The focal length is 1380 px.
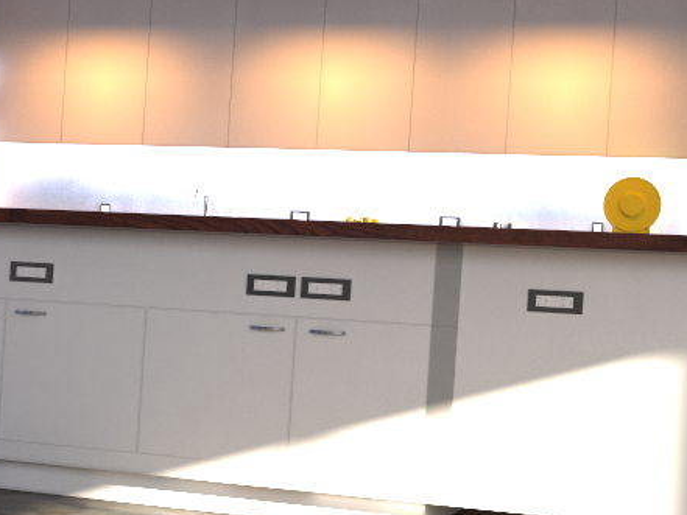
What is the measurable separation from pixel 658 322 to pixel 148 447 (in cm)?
166

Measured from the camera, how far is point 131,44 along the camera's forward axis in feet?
24.5

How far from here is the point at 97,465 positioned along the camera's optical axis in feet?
14.9

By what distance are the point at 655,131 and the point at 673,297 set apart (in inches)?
110

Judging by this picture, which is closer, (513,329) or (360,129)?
(513,329)

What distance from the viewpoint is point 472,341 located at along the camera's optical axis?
426 cm

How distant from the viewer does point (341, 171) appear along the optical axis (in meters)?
7.39

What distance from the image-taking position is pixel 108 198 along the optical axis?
771cm

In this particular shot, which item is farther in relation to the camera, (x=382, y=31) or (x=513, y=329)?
(x=382, y=31)

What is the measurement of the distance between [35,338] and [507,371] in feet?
5.21

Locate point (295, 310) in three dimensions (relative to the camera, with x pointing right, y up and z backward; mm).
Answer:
(-156, -170, -4400)

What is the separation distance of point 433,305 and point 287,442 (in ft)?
2.10

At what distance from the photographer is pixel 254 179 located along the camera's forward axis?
7507 mm

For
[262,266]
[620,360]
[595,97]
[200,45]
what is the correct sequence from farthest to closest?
[200,45]
[595,97]
[262,266]
[620,360]

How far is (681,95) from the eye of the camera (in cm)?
677

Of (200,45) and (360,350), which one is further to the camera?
(200,45)

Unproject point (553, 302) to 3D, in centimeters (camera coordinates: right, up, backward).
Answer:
(63, -14, -421)

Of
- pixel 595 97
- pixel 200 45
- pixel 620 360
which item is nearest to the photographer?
pixel 620 360

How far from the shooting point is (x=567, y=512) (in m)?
4.16

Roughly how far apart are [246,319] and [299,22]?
3.15 meters

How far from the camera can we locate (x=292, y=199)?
293 inches

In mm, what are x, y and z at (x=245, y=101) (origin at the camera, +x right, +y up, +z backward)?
(-522, 819, -7295)

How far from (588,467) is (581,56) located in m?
3.20
